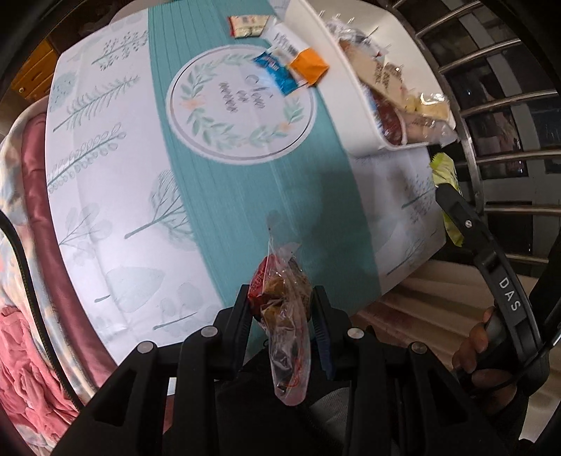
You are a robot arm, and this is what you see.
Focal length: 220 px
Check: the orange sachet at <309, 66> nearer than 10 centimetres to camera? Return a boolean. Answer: False
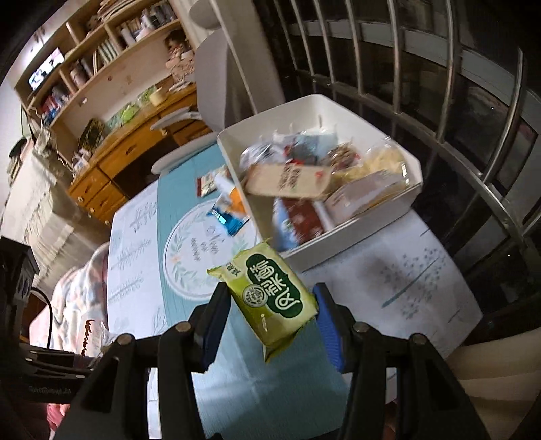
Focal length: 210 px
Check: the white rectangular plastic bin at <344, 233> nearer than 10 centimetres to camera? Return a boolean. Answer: False
